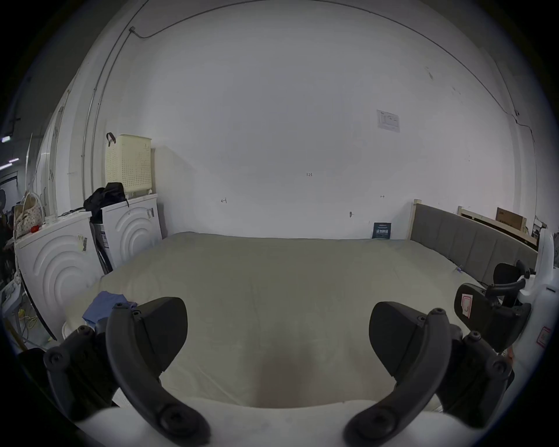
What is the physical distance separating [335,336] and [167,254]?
950mm

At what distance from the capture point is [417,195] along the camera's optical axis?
1.093 metres

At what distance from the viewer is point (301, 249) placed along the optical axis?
990 mm

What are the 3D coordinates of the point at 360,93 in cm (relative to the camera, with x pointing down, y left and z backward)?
(-102.0, -62.5, -91.8)

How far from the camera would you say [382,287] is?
57.5 centimetres

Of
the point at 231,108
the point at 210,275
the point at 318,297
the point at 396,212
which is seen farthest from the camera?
the point at 396,212

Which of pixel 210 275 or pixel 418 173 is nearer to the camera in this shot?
pixel 210 275

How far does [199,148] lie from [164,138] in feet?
1.320

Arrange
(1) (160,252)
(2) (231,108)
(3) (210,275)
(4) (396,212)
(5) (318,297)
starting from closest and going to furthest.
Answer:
(5) (318,297), (3) (210,275), (1) (160,252), (2) (231,108), (4) (396,212)

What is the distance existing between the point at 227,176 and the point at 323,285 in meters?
0.979

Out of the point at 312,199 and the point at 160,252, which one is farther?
the point at 312,199

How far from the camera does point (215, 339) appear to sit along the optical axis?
36.4 centimetres

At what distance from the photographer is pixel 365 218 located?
1183mm

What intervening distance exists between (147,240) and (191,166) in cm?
67.7

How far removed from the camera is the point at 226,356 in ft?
1.030

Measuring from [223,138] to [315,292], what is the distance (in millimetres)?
1160

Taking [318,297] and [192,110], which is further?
[192,110]

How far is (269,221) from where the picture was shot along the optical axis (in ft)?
3.991

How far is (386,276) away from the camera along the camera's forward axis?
0.649 meters

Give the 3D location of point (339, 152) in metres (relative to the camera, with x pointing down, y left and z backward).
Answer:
(-0.516, -0.429, -1.069)

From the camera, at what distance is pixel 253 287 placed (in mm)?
612

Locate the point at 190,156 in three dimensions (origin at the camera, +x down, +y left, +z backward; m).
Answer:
(-0.537, 0.708, -1.119)

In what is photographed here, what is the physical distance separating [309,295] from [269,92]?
4.298 ft
